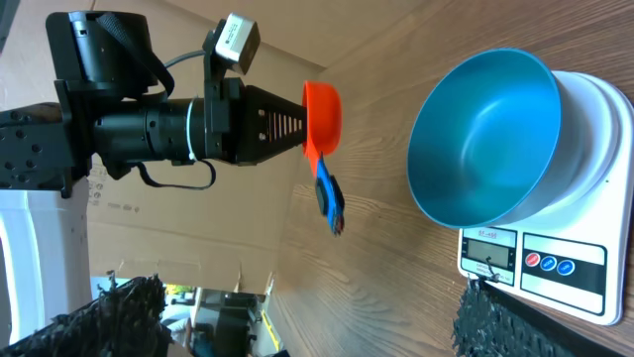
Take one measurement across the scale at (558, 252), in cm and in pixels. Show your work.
Actual size: about 20.3 cm
Edge pixels: (531, 299), (607, 82)
Apparent size = sqrt((607 - 531)^2 + (299 - 82)^2) = 230 px
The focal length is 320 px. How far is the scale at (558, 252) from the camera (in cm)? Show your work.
Depth = focal length * actual size / apparent size = 320 * 20.3 / 230 = 28.2 cm
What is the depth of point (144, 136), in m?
0.268
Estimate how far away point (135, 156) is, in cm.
27.7
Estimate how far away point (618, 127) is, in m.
0.254
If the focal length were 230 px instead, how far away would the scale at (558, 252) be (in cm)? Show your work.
Depth = focal length * actual size / apparent size = 230 * 20.3 / 230 = 20.3 cm
